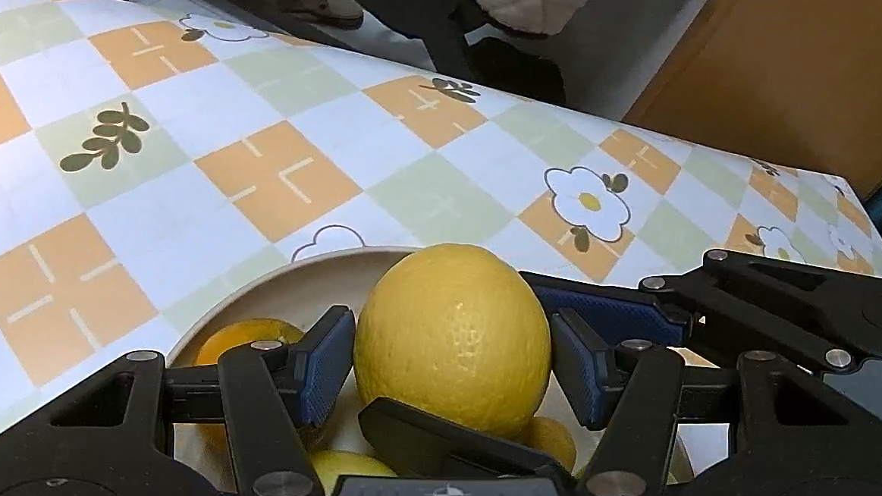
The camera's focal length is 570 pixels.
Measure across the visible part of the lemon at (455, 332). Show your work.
True span ≈ 5.0 cm
Edge pixels: (362, 311), (549, 355)
Apparent span = √((549 − 362)² + (355 − 311)²) = 192 px
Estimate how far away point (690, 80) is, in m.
0.581
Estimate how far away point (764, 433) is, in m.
0.066
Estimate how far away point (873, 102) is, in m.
0.506
